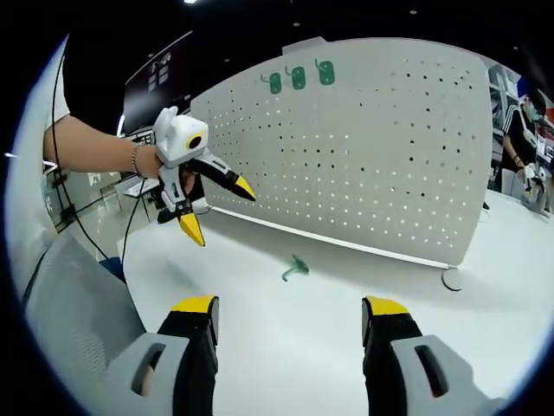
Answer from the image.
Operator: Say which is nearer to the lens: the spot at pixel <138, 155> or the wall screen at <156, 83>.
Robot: The spot at pixel <138, 155>.
